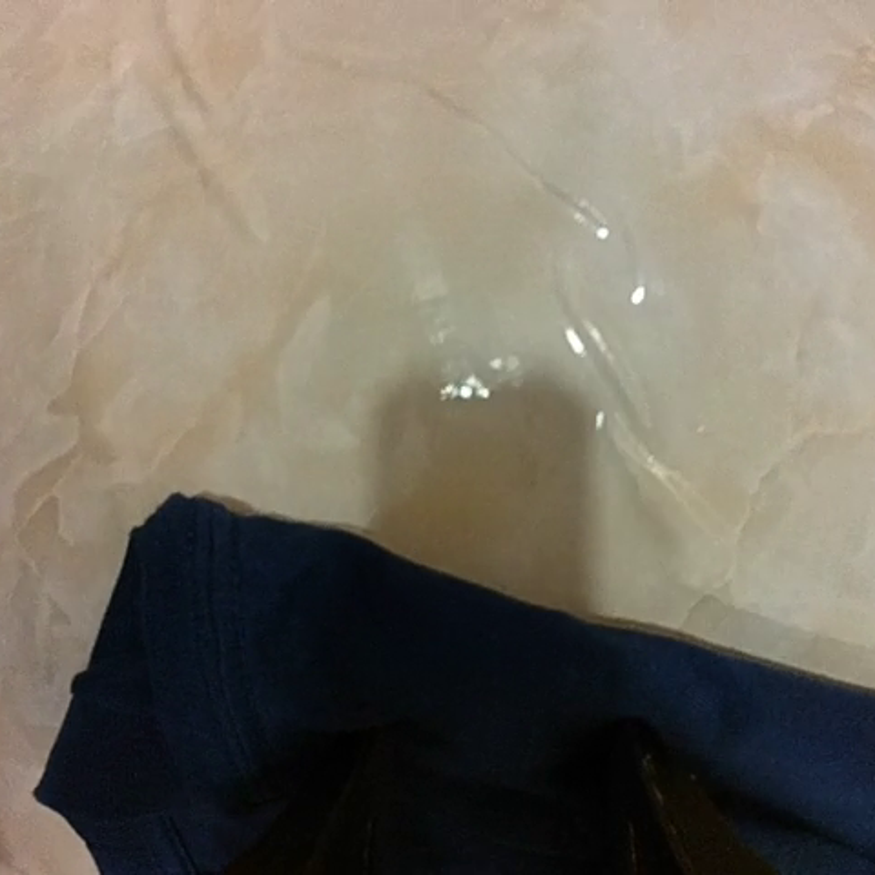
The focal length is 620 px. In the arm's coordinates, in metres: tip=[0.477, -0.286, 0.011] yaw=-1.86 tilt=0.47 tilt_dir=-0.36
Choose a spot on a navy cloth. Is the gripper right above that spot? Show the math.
Navy cloth: at (259, 642)
Spot straight below the gripper: (497, 732)
Offset right in the image ≈ -0.040 m
Offset up in the image ≈ 0.016 m
Image right, in the arm's axes = (cos(yaw), sin(yaw)) = (cos(-1.86), sin(-1.86)) = (-0.285, -0.958)
Image up, in the arm's axes = (-sin(yaw), cos(yaw)) = (0.958, -0.285)
Move = offset right × image right + offset up × image up = -0.040 × (-0.285, -0.958) + 0.016 × (0.958, -0.285) = (0.027, 0.034) m
Goal = tip + move = (0.477, -0.286) + (0.027, 0.034) = (0.504, -0.252) m
Length of the move = √(0.027² + 0.034²) = 0.043 m
Lined up (within 0.02 m)? 0.043 ≥ 0.02, so no
